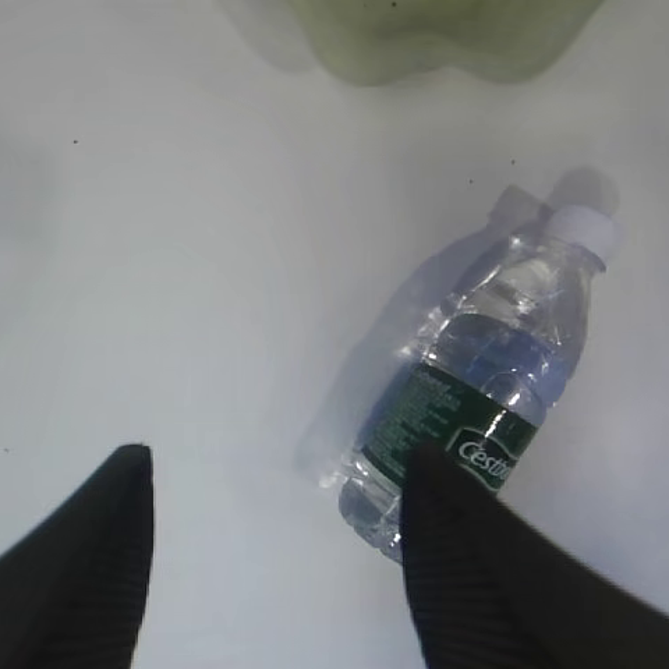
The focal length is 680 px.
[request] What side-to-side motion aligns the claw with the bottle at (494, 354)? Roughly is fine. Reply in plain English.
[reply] The sideways correction needed to align the end effector with the bottle at (494, 354) is 95 millimeters to the right.
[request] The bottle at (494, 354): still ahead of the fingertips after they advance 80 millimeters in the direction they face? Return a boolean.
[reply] True
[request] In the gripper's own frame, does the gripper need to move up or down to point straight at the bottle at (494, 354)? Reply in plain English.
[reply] In the tool frame, the vertical direction toward the bottle at (494, 354) is down.
